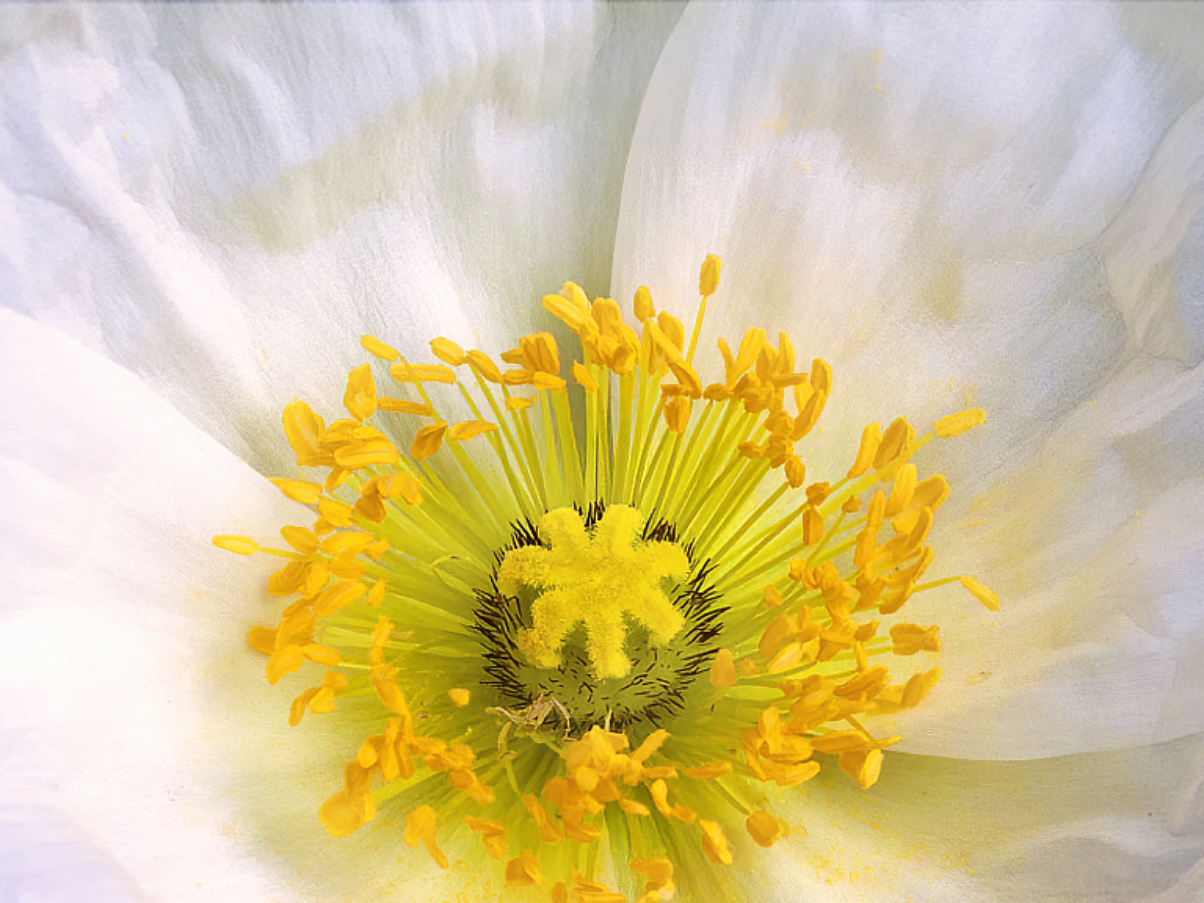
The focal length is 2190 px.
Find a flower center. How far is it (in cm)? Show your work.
Position in the image: (599, 596)
Endpoints: (253, 627), (979, 582)
Size in pixels = sqrt((979 - 253)^2 + (627 - 582)^2) = 727 px
Actual size ≈ 3.0 cm
Distance from the camera = focal length * actual size / size in pixels = 2190 * 3.0 / 727 = 9.0 cm
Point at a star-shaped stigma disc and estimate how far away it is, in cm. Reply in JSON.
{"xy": [593, 587], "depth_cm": 8.9}
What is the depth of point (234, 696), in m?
0.09
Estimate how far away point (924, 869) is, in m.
0.09
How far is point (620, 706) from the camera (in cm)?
9.0
